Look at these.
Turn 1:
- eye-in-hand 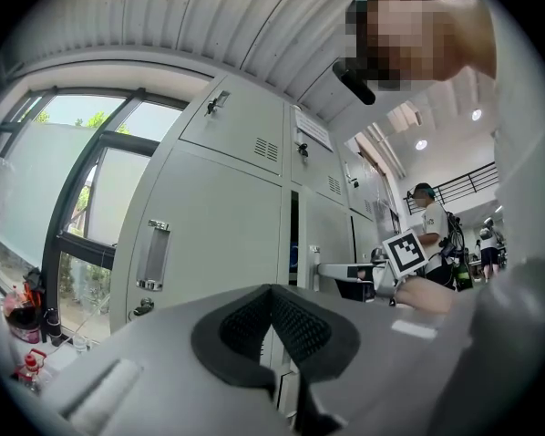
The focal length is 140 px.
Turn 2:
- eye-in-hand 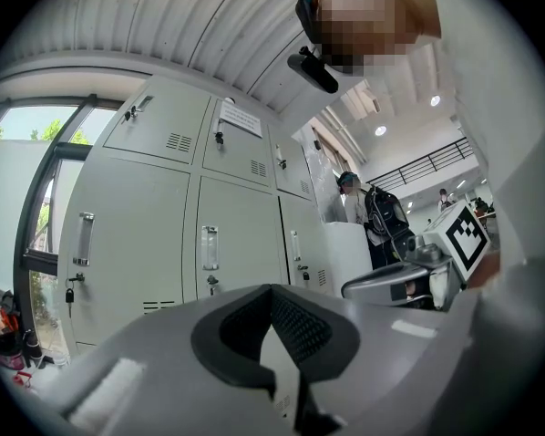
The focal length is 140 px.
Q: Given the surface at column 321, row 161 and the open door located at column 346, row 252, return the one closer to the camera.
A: The open door located at column 346, row 252
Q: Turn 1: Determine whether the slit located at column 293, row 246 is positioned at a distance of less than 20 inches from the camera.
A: Yes
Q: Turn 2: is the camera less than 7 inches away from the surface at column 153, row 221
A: No
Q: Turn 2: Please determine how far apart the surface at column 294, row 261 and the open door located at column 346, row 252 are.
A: 14.4 inches
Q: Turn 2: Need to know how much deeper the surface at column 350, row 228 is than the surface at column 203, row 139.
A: 15.5 inches
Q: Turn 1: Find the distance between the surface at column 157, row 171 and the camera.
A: 7.9 inches
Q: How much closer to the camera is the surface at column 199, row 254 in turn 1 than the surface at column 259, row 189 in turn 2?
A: 11.0 inches
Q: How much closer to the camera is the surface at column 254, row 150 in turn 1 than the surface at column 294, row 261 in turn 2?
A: 6.0 inches
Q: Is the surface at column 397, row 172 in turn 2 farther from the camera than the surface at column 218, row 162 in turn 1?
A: Yes
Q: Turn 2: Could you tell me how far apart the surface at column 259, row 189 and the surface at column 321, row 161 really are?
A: 31.3 inches
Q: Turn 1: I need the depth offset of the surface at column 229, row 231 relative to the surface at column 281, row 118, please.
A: -7.6 inches
